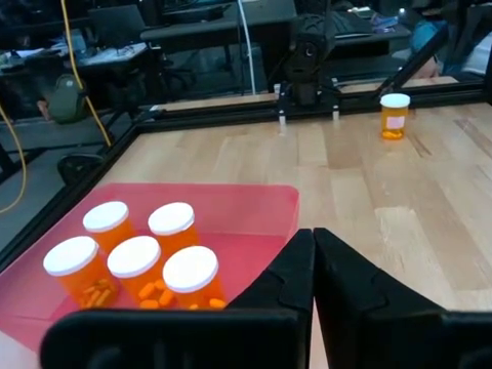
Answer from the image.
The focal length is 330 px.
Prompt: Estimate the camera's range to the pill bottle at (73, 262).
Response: 11.9 inches

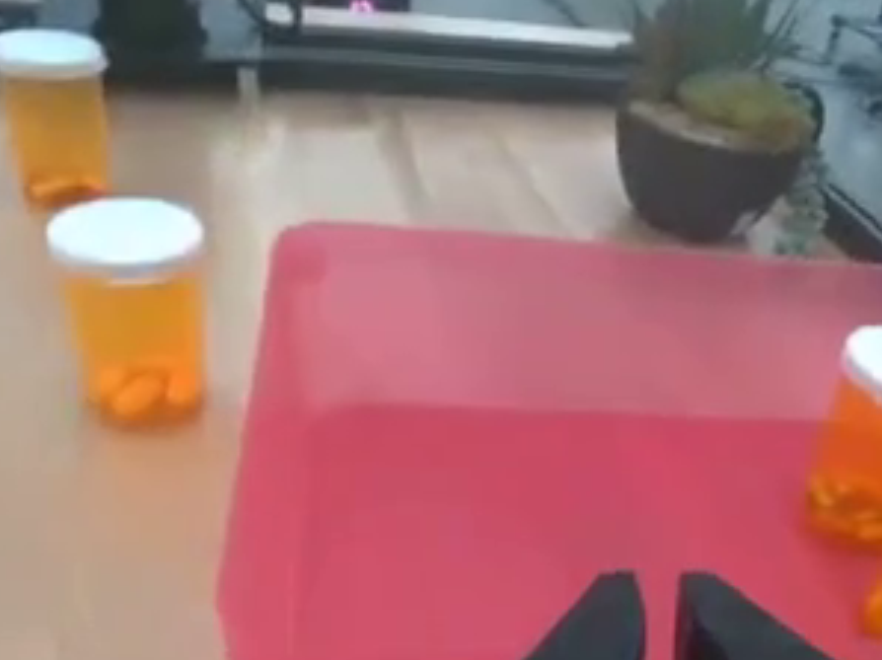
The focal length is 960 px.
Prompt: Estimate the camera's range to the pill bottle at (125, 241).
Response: 11.4 inches

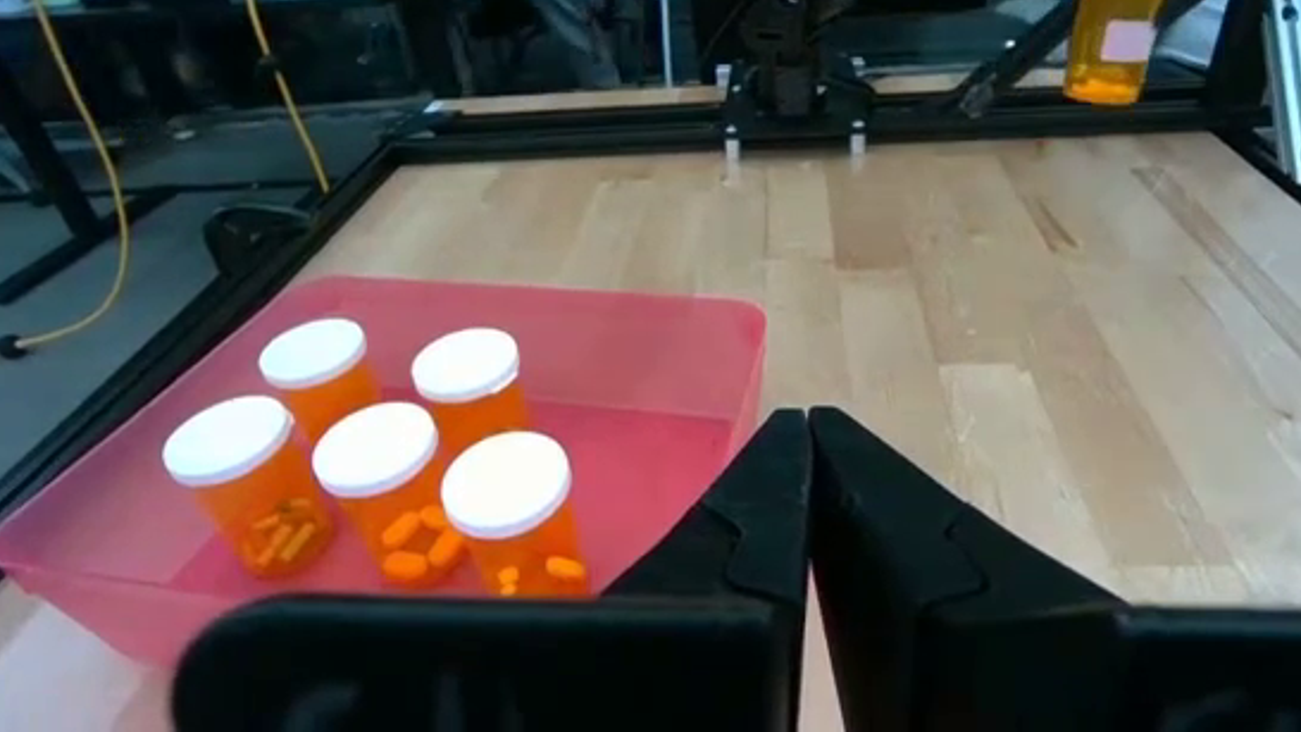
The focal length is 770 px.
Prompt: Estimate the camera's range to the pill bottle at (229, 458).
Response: 11.8 inches

